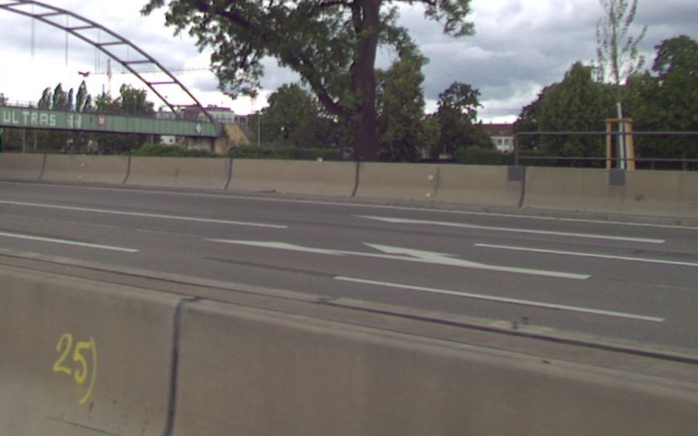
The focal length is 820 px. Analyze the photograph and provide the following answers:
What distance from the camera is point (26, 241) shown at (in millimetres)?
10764

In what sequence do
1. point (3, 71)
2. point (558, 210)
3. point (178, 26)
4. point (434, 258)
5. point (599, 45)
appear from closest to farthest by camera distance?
1. point (434, 258)
2. point (558, 210)
3. point (3, 71)
4. point (599, 45)
5. point (178, 26)

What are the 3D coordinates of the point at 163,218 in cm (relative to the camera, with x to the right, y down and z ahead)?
(-315, 3, 1382)

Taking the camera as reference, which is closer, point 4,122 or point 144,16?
point 4,122

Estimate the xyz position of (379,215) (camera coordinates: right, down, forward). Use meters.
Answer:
(0.49, -0.06, 14.72)

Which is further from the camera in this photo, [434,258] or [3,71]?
[3,71]

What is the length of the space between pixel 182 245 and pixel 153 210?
4576mm

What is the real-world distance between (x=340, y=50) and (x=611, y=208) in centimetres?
1248

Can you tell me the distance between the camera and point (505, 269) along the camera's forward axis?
370 inches

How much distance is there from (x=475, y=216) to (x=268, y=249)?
200 inches

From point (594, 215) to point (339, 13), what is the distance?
16965 mm

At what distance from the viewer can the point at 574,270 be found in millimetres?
9331

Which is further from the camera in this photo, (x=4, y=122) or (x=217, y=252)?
(x=4, y=122)

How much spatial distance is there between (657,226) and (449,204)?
369 cm

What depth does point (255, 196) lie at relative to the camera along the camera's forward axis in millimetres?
18307

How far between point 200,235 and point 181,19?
66.2ft

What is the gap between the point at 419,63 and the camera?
83.2 ft

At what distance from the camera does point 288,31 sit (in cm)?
2505

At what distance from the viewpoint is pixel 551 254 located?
10.4m

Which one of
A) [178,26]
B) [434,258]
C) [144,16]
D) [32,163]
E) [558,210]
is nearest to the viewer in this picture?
[434,258]

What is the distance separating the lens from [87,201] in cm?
1684

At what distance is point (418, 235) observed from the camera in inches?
478

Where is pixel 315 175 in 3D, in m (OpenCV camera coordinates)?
(-0.77, -0.91, 18.35)
